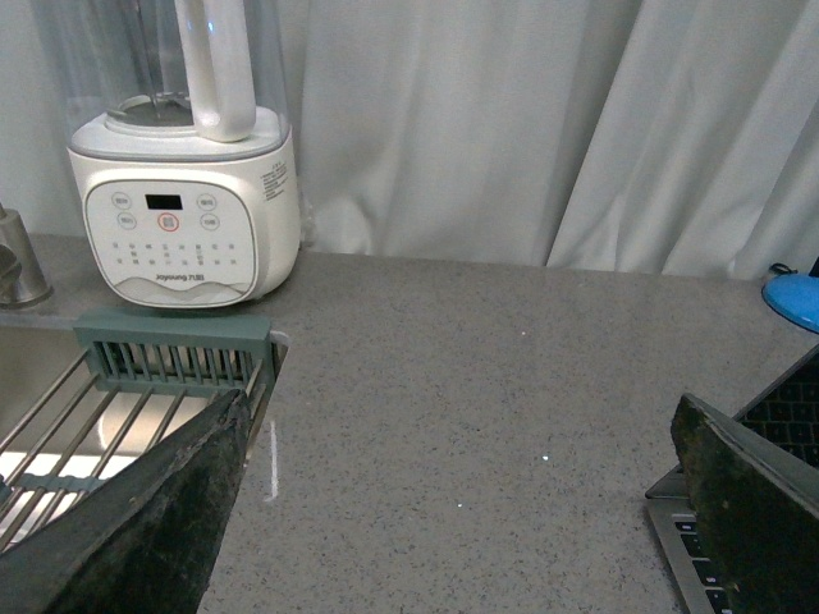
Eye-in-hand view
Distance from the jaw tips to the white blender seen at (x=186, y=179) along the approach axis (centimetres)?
36.2 cm in the pointing direction.
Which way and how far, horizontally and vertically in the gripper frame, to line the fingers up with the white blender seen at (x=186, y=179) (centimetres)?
Go 20.4 cm left and 5.3 cm down.
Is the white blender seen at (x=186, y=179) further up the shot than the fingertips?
Yes.
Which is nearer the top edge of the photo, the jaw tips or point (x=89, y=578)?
The jaw tips are closer to the top edge than point (x=89, y=578).
